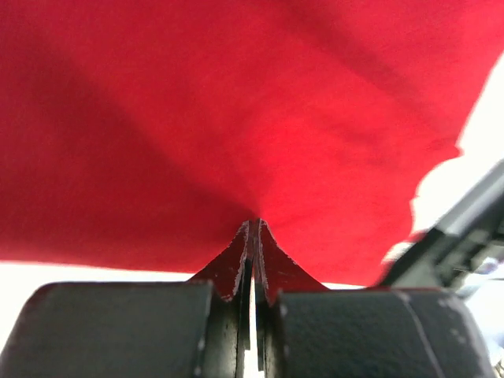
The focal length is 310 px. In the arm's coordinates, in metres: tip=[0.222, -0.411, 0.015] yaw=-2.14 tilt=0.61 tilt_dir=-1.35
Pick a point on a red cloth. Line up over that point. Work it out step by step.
Red cloth: at (163, 124)
Going straight down, the gripper lands at: (250, 226)
Error right in the picture ≈ -0.035 m
Error up in the picture ≈ 0.055 m
Picture right, in the arm's axes = (cos(yaw), sin(yaw)) = (cos(-2.14), sin(-2.14)) = (-0.539, -0.842)
Picture up, in the arm's axes = (-sin(yaw), cos(yaw)) = (0.842, -0.539)
Move = error right * picture right + error up * picture up = -0.035 * (-0.539, -0.842) + 0.055 * (0.842, -0.539) = (0.065, 0.000) m
Target = tip + move = (0.222, -0.411) + (0.065, 0.000) = (0.287, -0.411) m
Distance to move = sqrt(0.065^2 + 0.000^2) = 0.065 m
Lined up before moving (within 0.02 m)? 0.065 >= 0.02, so no
